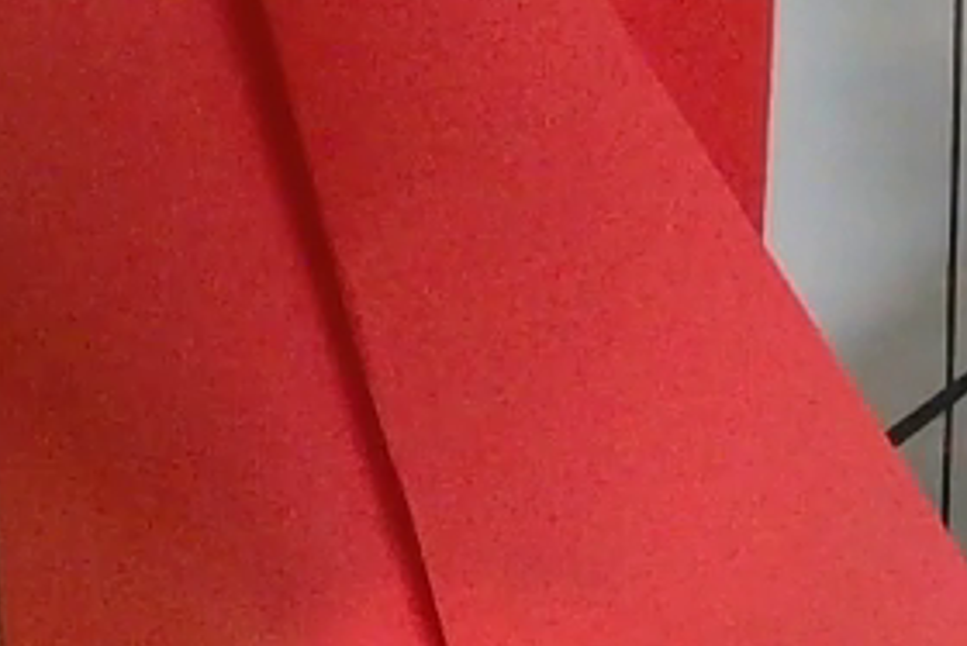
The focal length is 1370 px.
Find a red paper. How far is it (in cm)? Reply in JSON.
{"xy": [685, 554], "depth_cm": 11.2}
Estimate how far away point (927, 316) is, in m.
0.214
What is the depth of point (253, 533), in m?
0.101
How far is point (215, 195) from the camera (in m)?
0.096
